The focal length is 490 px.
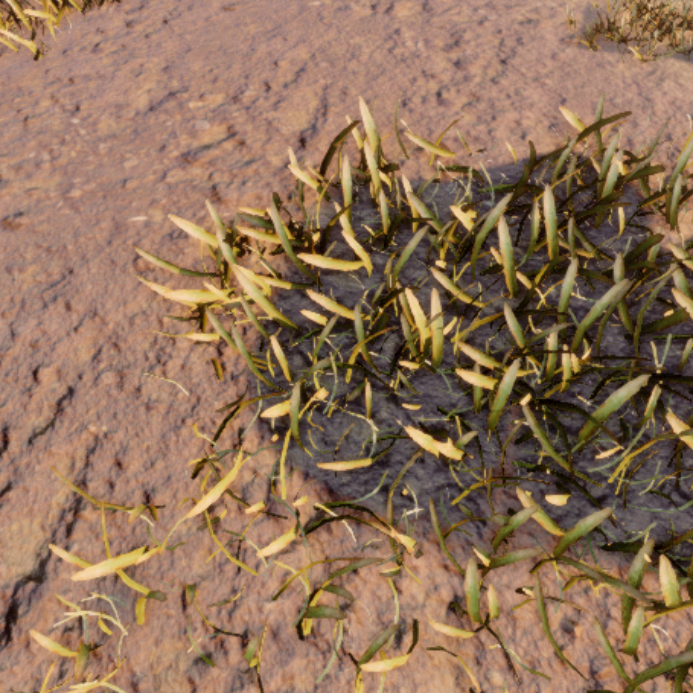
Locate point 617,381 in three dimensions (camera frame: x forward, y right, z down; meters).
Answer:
(3.88, 2.05, 0.26)

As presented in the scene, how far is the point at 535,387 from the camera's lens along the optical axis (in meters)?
3.85

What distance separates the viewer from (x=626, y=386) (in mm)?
3035

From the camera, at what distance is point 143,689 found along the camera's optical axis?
279cm

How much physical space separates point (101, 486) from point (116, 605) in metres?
0.81

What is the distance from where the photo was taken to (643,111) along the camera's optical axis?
18.7ft

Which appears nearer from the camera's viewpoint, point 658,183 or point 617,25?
point 658,183

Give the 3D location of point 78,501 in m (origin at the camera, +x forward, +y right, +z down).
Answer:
(3.36, -1.92, 1.10)

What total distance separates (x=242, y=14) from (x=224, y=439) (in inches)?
272

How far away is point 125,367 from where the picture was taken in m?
3.90

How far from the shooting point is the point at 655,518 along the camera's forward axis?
334 cm

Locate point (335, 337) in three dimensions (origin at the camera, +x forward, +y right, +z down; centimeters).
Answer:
(408, -10, -8)

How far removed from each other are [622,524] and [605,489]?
0.23 meters

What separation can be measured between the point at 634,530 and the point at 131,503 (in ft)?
10.9

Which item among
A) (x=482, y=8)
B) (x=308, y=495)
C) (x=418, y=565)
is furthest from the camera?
(x=482, y=8)

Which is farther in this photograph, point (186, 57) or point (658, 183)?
point (186, 57)

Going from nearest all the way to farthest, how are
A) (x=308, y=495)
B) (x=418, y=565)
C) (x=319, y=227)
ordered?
1. (x=418, y=565)
2. (x=308, y=495)
3. (x=319, y=227)

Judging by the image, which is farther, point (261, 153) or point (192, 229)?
point (261, 153)

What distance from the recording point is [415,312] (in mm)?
3308

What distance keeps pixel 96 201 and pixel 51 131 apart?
1.57 m

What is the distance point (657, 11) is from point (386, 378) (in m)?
6.85

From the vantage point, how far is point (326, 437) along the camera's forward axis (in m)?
3.60

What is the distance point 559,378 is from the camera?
3.90 metres
